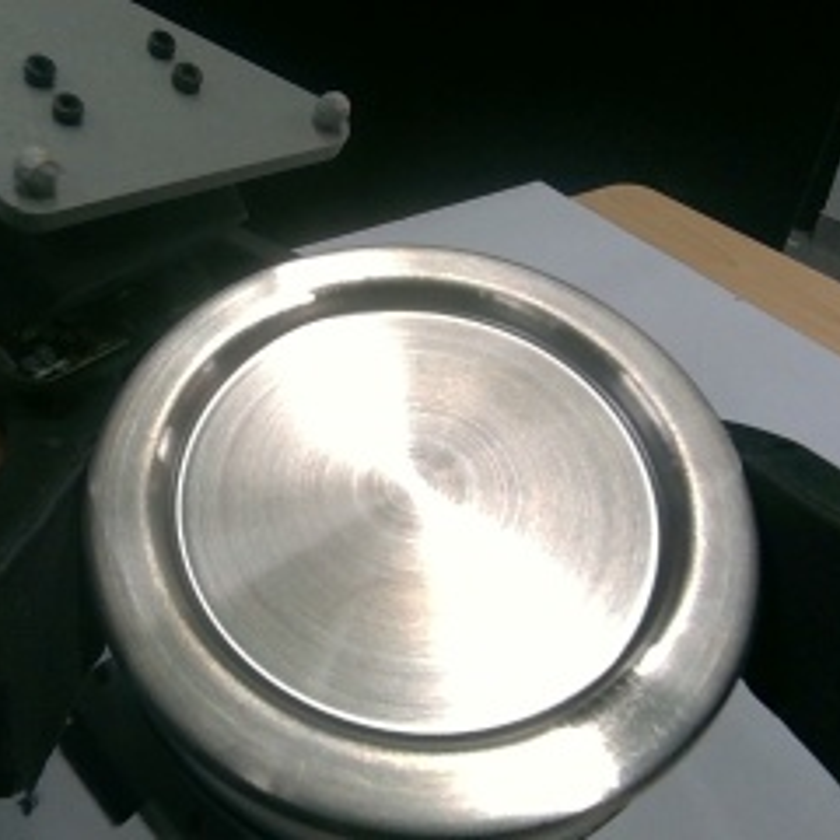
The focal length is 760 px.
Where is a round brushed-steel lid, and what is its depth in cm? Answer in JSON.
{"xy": [421, 533], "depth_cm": 7.7}
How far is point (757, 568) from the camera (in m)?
0.076
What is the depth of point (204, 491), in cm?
7.8
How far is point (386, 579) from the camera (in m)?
0.075
